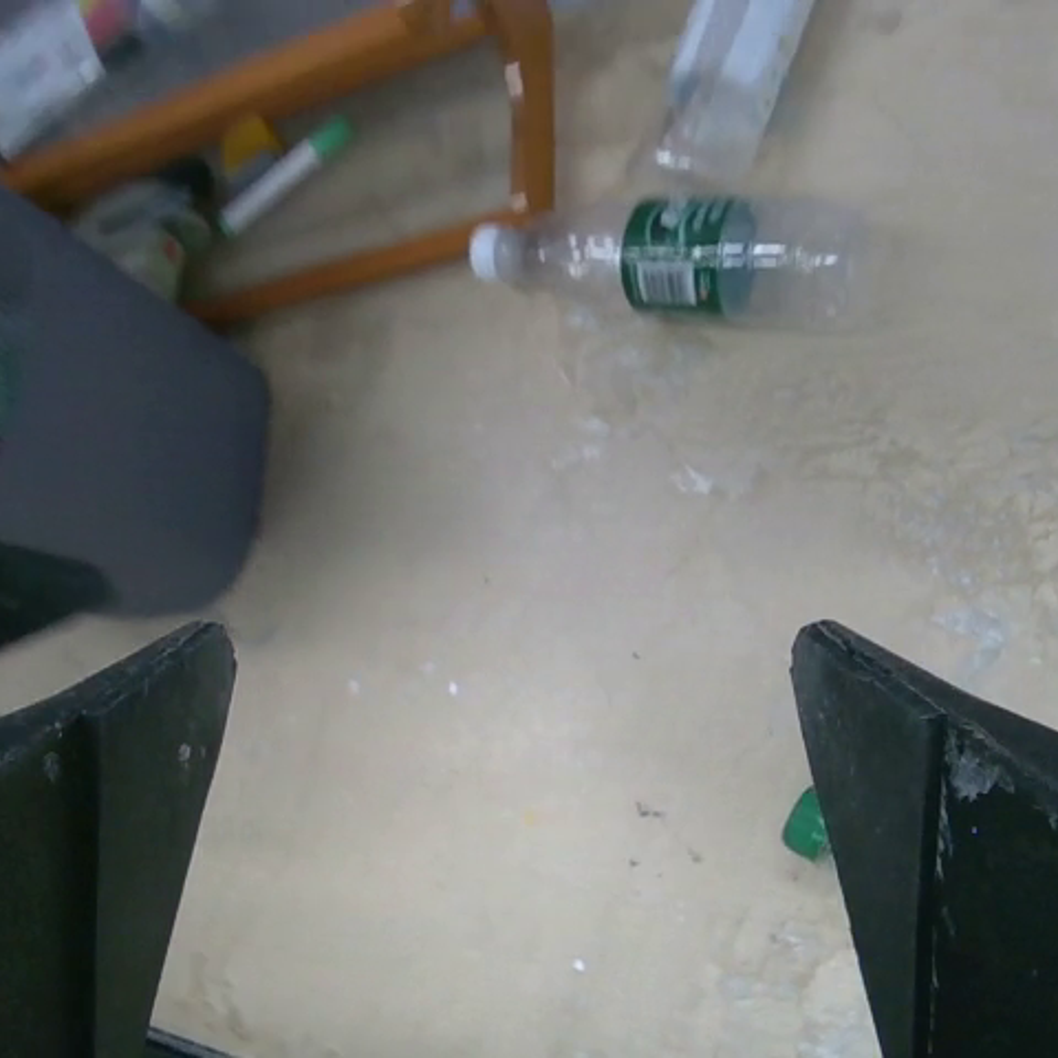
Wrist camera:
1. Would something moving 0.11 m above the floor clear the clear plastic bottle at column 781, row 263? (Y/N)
Y.
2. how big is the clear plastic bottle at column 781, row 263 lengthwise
0.225 m.
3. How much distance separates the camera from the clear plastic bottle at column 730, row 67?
0.507 m.
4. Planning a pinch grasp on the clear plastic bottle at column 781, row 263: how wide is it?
0.059 m.
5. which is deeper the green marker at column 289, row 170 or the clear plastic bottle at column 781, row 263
The green marker.
